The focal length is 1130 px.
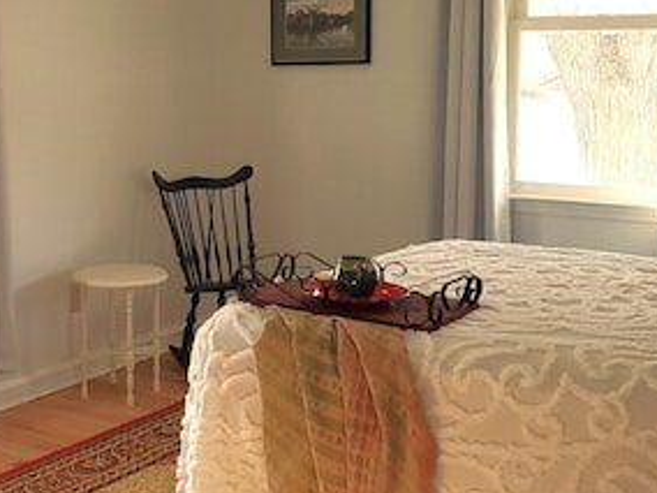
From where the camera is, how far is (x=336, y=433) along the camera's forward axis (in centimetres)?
237

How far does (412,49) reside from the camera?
185 inches

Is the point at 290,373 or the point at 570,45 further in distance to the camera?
the point at 570,45

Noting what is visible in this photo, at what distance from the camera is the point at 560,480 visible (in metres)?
2.21

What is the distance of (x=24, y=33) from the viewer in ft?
13.5

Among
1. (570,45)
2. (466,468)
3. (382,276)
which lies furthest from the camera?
(570,45)

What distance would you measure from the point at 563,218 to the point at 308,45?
4.32 feet

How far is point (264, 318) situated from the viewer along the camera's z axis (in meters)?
2.61

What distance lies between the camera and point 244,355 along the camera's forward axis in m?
2.55

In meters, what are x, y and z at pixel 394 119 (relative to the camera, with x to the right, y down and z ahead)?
(0.27, -0.53, 4.77)

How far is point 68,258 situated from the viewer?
443cm

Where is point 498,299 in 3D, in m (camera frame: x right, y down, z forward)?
(0.40, 0.13, 2.77)

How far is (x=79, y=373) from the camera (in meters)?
4.54

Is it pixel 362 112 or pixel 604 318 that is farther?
pixel 362 112

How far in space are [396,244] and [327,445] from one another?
8.30 feet

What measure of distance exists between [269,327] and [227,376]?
16 centimetres

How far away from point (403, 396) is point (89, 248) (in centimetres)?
249

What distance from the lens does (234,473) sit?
2.56 m

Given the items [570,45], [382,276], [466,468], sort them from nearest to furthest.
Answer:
[466,468] < [382,276] < [570,45]

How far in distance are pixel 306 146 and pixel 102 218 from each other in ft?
3.24

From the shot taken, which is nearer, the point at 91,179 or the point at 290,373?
the point at 290,373

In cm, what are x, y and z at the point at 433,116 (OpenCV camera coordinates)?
(41, -52, 457)

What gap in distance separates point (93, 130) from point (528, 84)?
1.74 meters
